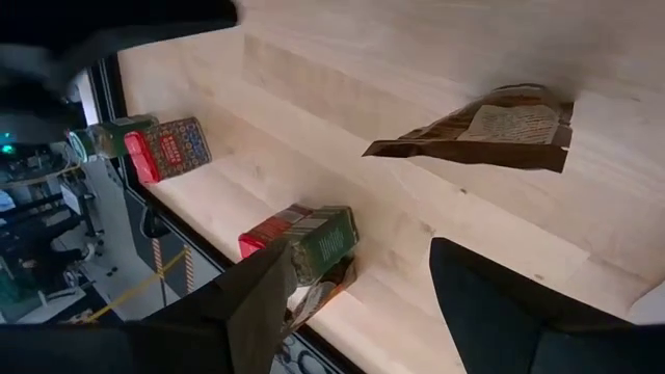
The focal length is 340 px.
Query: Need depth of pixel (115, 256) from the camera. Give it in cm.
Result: 422.6cm
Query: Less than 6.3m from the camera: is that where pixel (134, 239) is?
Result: yes
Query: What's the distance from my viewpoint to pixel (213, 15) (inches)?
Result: 5.6in
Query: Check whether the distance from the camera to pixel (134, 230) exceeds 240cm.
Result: yes
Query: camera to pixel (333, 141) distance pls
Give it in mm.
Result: 321mm
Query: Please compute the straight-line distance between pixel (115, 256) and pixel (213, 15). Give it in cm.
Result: 499.4cm
